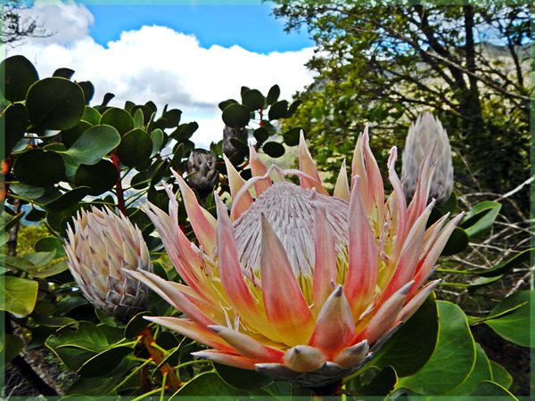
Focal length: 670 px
Is the breadth of the white flower center at [289, 225] smaller than 20 cm? True or false? Answer: True
Let me know the depth of the green leaf at [446, 355]. I need it in cm. Answer: 52.6 cm
Determine the physical width of the unopened protea bud at [108, 261]. I need it in cm. Answer: 6.3 cm
The unopened protea bud at [108, 261]: how long? I need it in cm. Answer: 8.9 cm
Width of the reddish stem at [119, 184] please. I need it in cm. Answer: 0.7 cm
